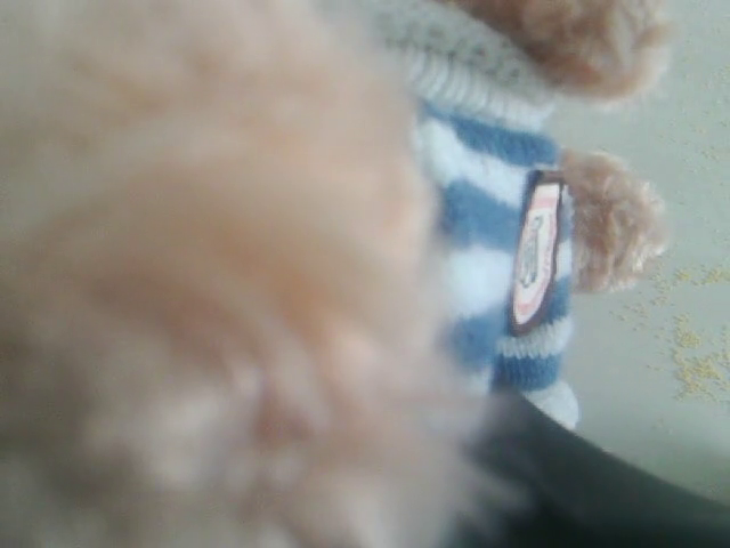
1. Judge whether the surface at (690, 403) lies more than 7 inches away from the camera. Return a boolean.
true
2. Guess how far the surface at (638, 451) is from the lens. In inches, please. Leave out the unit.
10.7
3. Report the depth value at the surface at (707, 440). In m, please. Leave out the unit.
0.285
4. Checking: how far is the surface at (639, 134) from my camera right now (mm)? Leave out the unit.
370
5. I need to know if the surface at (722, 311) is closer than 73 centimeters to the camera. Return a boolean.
true
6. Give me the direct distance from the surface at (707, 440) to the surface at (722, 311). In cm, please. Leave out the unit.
7.8
